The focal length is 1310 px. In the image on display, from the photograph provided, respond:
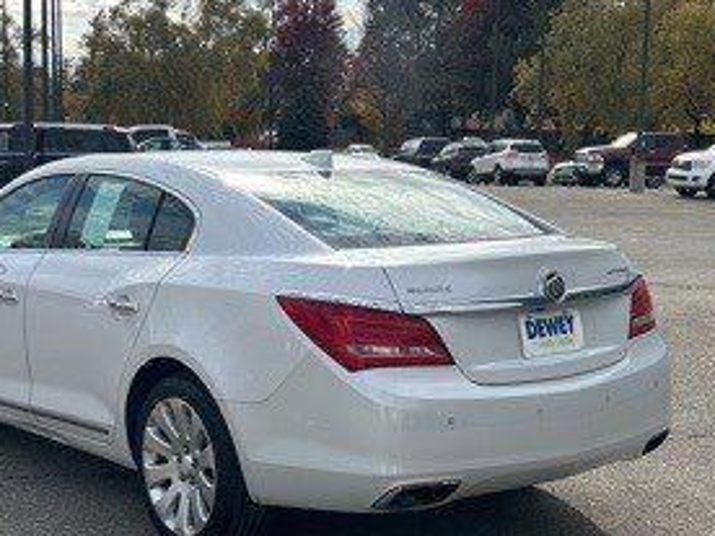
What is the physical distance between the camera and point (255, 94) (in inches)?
3080

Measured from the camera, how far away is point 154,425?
199 inches

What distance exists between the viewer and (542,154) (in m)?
49.1

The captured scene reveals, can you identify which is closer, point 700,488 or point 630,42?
point 700,488

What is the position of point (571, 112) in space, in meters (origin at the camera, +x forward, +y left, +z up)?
(60.53, -9.72, 7.04)

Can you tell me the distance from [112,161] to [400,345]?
6.91 feet

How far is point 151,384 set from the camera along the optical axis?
16.8 feet

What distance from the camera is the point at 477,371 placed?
14.8 feet

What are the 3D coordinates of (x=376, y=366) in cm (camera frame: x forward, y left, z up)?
(439, -6, -33)

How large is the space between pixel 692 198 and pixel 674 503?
1351 inches

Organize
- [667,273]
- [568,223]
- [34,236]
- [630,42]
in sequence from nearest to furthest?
[34,236] < [667,273] < [568,223] < [630,42]

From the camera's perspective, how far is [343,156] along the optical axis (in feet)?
20.4

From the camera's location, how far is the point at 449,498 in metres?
4.47

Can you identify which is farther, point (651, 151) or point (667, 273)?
point (651, 151)

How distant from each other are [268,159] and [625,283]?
1685 millimetres

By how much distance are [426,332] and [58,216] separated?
2.27m

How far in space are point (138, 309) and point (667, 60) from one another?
53.3 m

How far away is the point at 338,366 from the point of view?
4.39m

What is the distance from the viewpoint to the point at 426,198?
18.5 ft

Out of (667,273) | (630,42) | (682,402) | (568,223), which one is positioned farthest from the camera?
(630,42)

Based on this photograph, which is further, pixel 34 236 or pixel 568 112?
pixel 568 112

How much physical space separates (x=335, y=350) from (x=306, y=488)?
50 cm

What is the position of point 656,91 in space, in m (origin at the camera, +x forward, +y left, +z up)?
(56.55, -12.68, 7.43)
